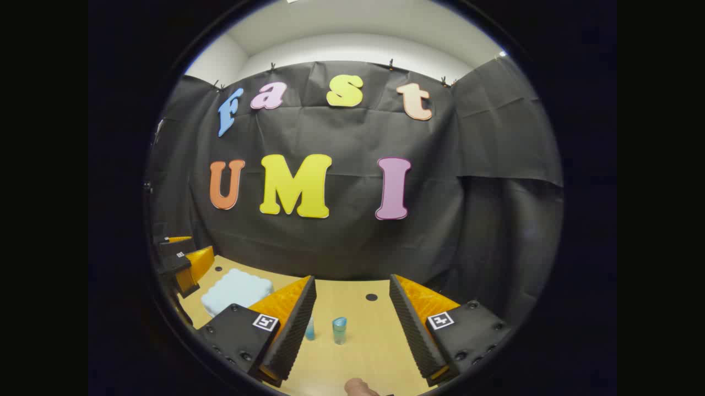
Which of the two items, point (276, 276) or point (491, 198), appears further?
point (276, 276)

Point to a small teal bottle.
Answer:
[340,330]

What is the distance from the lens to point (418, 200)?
2.689ft

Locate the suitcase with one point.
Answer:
[237, 290]

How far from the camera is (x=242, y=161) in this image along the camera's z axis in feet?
2.549

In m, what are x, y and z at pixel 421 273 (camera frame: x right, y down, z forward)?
(0.371, 0.471, 0.835)

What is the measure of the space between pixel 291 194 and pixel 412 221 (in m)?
0.603

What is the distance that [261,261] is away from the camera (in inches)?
31.82

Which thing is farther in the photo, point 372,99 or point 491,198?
point 372,99

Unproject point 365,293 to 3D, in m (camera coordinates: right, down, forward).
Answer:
(0.050, 0.506, 0.701)

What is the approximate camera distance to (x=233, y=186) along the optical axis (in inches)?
31.01

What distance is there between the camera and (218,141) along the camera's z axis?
2.503 ft

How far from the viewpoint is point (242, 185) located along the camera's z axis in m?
0.786

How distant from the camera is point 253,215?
2.585 ft

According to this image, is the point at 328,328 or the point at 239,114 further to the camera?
the point at 239,114

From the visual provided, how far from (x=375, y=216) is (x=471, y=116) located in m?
0.877

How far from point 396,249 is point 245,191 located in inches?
34.39

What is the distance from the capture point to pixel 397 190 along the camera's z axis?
768mm

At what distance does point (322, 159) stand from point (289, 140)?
212 mm
